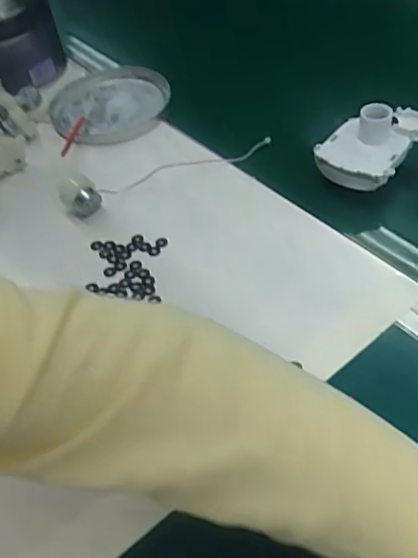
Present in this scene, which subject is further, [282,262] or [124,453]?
[282,262]

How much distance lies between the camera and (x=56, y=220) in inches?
20.88

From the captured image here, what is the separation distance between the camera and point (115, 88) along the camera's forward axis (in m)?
0.657

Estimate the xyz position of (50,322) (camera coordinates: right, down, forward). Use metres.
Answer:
(-0.066, 0.019, 0.237)

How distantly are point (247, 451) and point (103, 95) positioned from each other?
521mm

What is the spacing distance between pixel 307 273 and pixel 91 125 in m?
0.296

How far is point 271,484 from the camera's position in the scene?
0.227 metres

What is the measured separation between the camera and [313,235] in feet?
1.533

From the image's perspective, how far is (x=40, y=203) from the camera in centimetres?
53.7

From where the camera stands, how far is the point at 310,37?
1170mm

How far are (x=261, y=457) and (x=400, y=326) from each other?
0.723 feet

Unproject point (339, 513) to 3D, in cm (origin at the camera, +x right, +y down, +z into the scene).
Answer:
(5.3, 9.5, 22.0)

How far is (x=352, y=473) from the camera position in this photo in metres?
0.220

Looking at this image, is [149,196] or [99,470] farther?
[149,196]

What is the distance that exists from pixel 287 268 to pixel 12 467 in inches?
11.00

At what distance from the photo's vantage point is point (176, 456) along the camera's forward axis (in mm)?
234

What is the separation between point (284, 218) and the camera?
0.488m

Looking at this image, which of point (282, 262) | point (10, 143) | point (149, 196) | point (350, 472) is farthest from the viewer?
point (10, 143)

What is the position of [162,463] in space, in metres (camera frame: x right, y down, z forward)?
(-0.020, 0.079, 0.236)

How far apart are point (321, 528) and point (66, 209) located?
38.7cm

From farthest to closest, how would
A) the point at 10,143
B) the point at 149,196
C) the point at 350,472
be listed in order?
the point at 10,143
the point at 149,196
the point at 350,472

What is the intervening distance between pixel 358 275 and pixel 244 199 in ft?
0.418

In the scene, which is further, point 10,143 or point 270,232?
point 10,143
